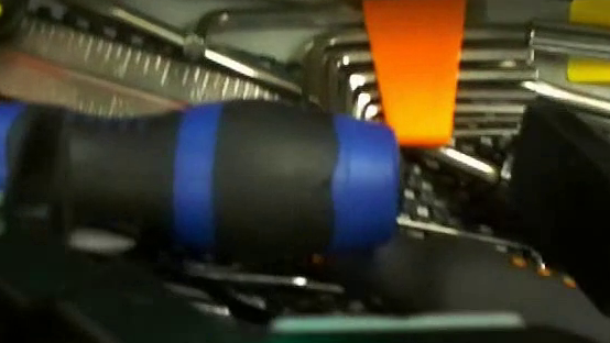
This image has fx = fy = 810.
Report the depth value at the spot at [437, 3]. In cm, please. 23.5 cm.
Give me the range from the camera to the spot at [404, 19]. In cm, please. 23.4 cm.
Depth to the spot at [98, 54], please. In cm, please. 22.7 cm.
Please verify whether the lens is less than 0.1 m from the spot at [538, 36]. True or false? False.
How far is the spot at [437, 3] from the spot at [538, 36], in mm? 30 mm.
